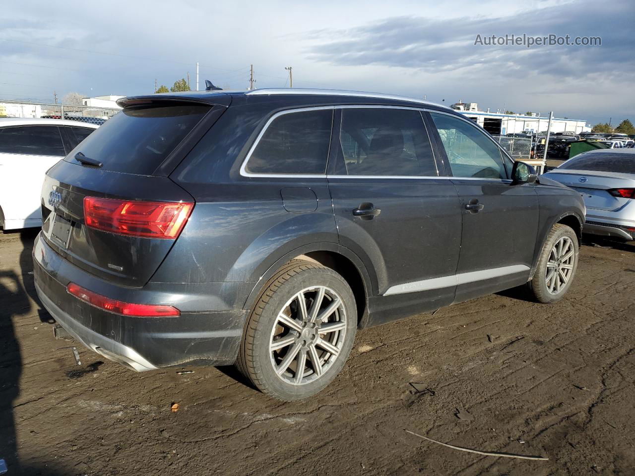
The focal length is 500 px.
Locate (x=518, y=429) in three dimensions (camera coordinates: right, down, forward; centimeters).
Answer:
(118, 113, 296)

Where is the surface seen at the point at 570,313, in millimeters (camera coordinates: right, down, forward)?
(2501, 742, 4973)

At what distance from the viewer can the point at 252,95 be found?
3.04 metres

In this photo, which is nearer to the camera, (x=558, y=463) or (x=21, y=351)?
(x=558, y=463)

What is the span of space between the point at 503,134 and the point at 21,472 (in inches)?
1172

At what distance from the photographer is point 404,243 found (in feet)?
11.5

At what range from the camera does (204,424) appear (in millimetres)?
2902

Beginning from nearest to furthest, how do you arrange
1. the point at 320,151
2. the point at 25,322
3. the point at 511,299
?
the point at 320,151 < the point at 25,322 < the point at 511,299

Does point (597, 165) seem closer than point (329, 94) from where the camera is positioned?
No

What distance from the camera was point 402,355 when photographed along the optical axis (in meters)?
3.87

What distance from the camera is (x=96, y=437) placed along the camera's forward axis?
273cm

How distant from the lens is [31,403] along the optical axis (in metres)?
3.01

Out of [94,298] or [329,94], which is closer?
[94,298]

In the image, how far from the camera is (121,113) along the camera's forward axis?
344 cm

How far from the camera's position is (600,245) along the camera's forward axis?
8383 mm

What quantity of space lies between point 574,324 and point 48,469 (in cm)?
432

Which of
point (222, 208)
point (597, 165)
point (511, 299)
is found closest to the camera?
point (222, 208)

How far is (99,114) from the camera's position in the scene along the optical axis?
19.5 m

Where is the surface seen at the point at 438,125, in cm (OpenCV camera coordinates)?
(96, -89, 401)

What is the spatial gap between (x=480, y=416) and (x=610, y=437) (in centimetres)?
72

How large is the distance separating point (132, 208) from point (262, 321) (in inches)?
36.5

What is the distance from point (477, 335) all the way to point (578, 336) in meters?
0.89

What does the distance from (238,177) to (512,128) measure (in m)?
35.9
